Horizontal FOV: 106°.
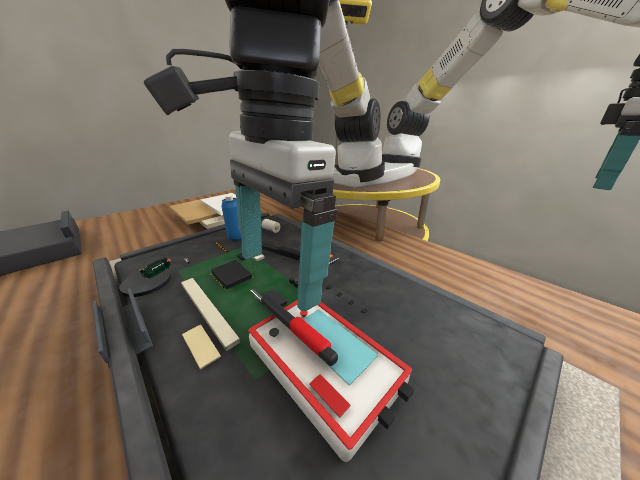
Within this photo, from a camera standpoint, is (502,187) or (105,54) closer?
(105,54)

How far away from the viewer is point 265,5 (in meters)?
0.166

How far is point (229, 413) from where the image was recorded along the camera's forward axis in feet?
1.047

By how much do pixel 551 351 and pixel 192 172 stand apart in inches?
89.97

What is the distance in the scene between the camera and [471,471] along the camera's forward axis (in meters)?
0.266

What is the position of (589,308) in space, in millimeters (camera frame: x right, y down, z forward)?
(613, 156, 547)

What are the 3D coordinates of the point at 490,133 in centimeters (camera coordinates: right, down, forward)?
(127.5, -79.7, 179.9)

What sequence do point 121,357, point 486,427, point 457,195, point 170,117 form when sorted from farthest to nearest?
1. point 457,195
2. point 170,117
3. point 121,357
4. point 486,427

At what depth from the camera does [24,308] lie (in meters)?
0.560

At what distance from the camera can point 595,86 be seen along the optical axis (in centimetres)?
138.2

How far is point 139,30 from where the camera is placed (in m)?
1.526

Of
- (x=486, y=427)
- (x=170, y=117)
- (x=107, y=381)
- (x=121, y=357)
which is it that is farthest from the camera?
(x=170, y=117)

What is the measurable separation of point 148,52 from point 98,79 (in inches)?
14.07

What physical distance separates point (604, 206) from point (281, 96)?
7.349 ft

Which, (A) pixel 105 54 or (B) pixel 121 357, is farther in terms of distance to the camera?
(A) pixel 105 54

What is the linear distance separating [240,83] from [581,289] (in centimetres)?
249.0

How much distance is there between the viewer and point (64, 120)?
1439 millimetres

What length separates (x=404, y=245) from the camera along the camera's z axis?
81.7 centimetres

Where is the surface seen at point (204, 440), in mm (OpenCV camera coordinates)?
(-141, 244, 293)

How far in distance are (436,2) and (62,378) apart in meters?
2.756

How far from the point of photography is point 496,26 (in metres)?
0.634

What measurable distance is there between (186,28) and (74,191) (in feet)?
4.402

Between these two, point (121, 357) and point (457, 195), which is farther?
point (457, 195)
